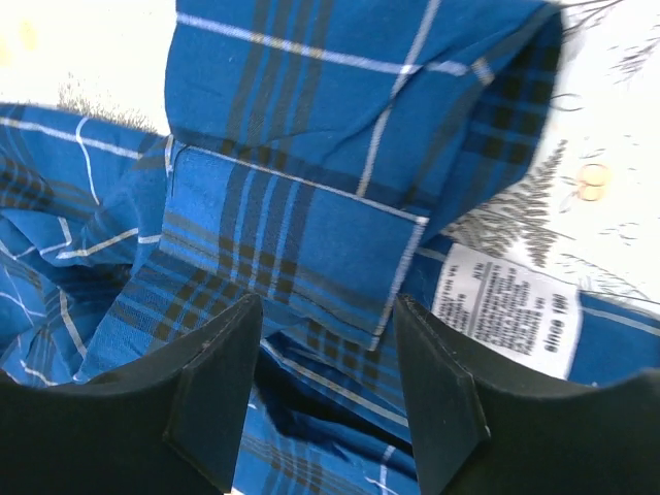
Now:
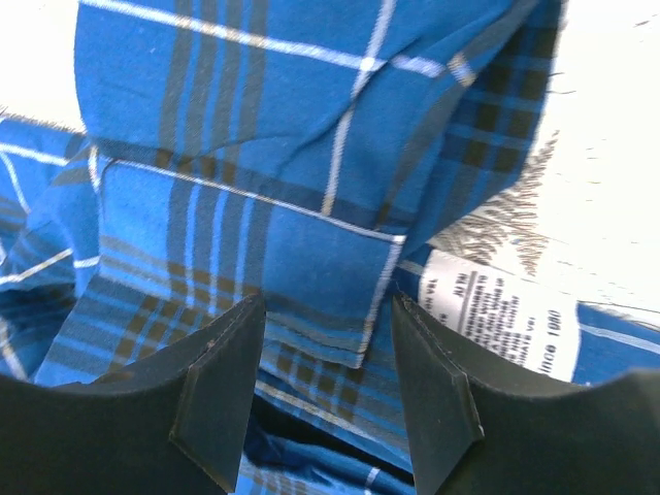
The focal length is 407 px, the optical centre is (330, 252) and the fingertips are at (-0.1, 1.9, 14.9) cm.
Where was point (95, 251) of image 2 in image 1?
[158, 229]
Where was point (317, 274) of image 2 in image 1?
[346, 250]
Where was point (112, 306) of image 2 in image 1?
[167, 275]
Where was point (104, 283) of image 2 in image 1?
[162, 255]
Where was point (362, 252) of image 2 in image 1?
[389, 229]
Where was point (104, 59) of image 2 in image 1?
[191, 65]
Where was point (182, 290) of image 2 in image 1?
[228, 264]
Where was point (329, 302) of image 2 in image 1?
[354, 279]
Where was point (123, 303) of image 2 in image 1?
[176, 274]
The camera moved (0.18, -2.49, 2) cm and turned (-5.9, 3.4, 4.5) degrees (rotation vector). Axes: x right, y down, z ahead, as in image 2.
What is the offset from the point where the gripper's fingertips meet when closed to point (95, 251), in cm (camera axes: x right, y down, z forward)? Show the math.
Match in image 1: (158, 229)
Lens distortion: small
Corrected for the turn = (158, 229) rotated by (5.9, -3.4, -4.5) degrees = (124, 200)
Disparity in y = 200 - 251 = -51 px
Pixels from centre = 200 - 252 = -52 px
Depth = (focal length * move down - pixels from centre * move ahead) / disparity = (407 * (-2.49) - (-52) * 2) / (-51) = (-1013.43 - (-104)) / (-51) = -909.43 / (-51) = 17.8 cm
Right of the camera = (x - centre x) * depth / focal length = (95 - 330) * 17.8 / 407 = -10.3 cm
Down from the camera = (y - centre y) * depth / focal length = (251 - 252) * 17.8 / 407 = 0.0 cm
From the fingertips = (right, down, depth) - fingertips = (-10.3, 0.0, 17.8) - (-0.1, 1.9, 14.9) = (-10.2, -1.9, 2.9) cm
Would closing now pinch that exact spot? no
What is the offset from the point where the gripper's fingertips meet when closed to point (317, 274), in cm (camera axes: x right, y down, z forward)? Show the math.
Match in image 1: (346, 250)
Lens distortion: small
Corrected for the turn = (346, 250) rotated by (5.9, -3.4, -4.5) degrees = (320, 208)
Disparity in y = 208 - 274 = -66 px
Pixels from centre = 208 - 252 = -44 px
Depth = (focal length * move down - pixels from centre * move ahead) / disparity = (407 * (-2.49) - (-44) * 2) / (-66) = (-1013.43 - (-88)) / (-66) = -925.43 / (-66) = 14.0 cm
Right of the camera = (x - centre x) * depth / focal length = (317 - 330) * 14.0 / 407 = -0.4 cm
Down from the camera = (y - centre y) * depth / focal length = (274 - 252) * 14.0 / 407 = 0.8 cm
From the fingertips = (right, down, depth) - fingertips = (-0.4, 0.8, 14.0) - (-0.1, 1.9, 14.9) = (-0.3, -1.1, -0.9) cm
Would closing now pinch that exact spot? maybe
